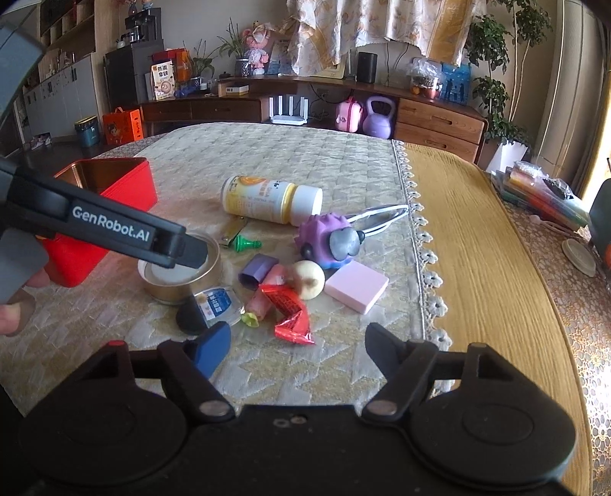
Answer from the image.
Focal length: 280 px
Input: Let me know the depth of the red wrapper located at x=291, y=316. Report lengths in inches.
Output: 7.7 in
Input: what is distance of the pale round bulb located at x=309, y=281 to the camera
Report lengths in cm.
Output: 21.6 cm
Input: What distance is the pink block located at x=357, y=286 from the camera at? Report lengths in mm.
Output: 229 mm
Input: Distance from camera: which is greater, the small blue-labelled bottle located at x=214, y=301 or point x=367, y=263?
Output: point x=367, y=263
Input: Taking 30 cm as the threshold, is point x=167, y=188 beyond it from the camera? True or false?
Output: true
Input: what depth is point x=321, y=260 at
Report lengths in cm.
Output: 23.1 cm
